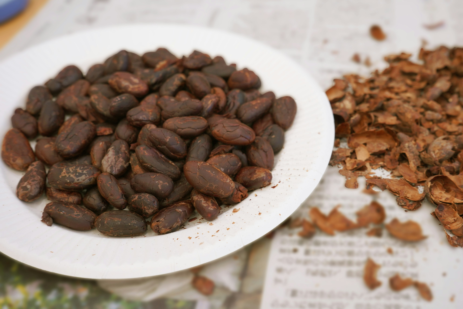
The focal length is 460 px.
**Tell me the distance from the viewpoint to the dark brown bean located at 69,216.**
19.2 cm

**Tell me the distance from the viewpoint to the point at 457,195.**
21.0 cm

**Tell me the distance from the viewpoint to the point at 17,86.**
24.7 cm

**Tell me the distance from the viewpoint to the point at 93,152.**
21.4 cm

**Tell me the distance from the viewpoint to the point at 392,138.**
23.8 cm

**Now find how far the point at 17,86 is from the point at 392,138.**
20.2 cm

